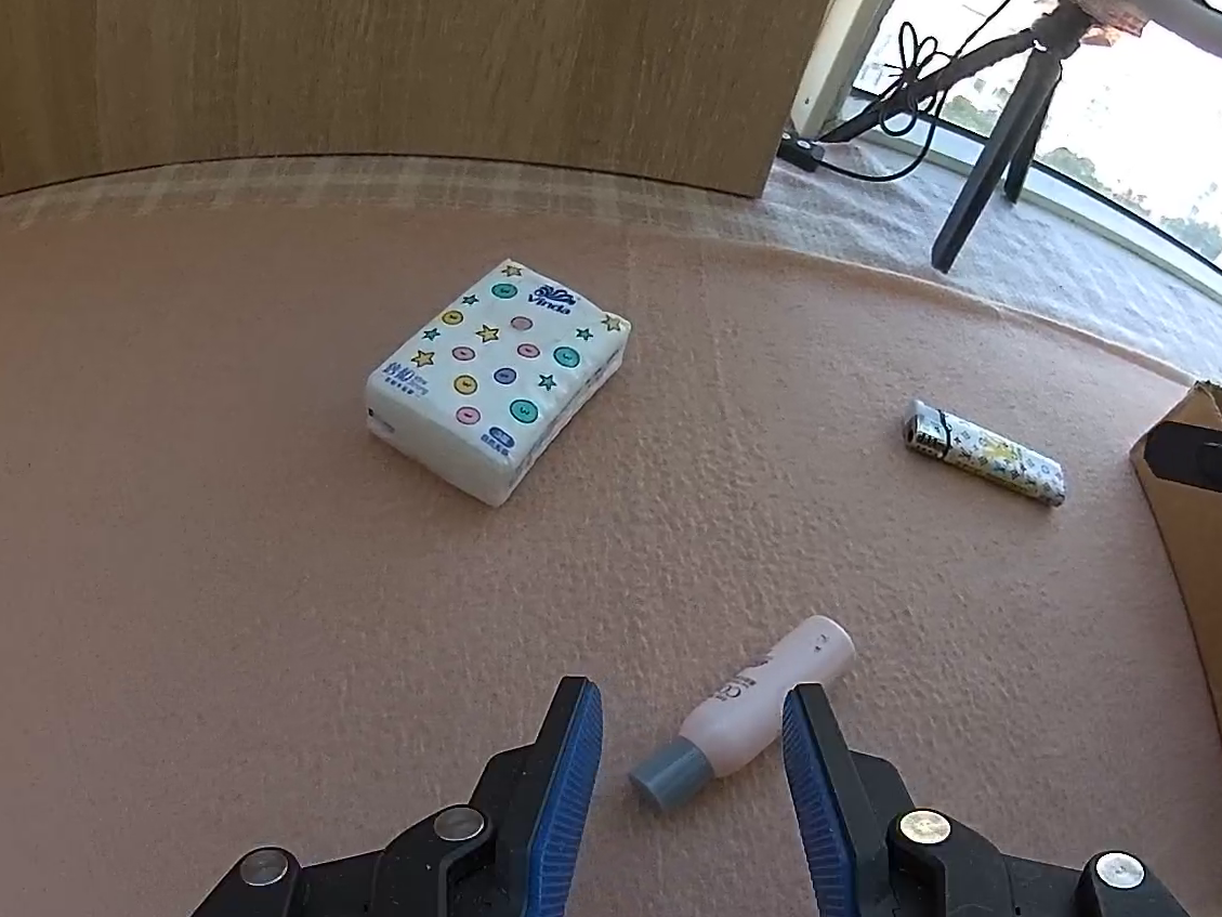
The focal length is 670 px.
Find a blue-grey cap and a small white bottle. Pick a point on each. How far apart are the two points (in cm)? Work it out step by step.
Blue-grey cap: pixel (679, 768), depth ≈ 15.6 cm
Small white bottle: pixel (739, 719), depth ≈ 16.4 cm
Gap in the image plane ≈ 1.8 cm
Depth gap = 16.4 - 15.6 = 0.8 cm
Distance = √(gap in the image plane² + depth gap²) = √(1.8² + 0.8²) = 2.0 cm
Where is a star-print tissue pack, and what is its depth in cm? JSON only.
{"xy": [474, 396], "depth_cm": 17.9}
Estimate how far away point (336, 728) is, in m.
0.150
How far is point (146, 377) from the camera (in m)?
0.179
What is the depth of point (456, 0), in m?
0.219
